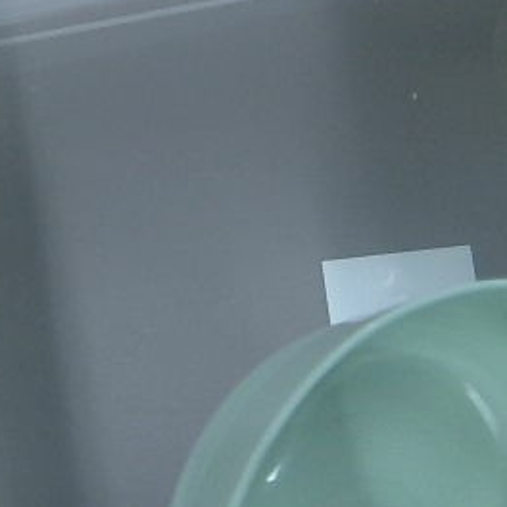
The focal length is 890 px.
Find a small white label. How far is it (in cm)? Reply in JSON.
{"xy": [363, 287], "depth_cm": 27.1}
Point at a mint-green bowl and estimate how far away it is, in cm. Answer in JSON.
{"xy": [496, 436], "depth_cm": 22.9}
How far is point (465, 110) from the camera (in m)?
0.27
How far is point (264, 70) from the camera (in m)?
0.28
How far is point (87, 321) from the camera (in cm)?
27.9
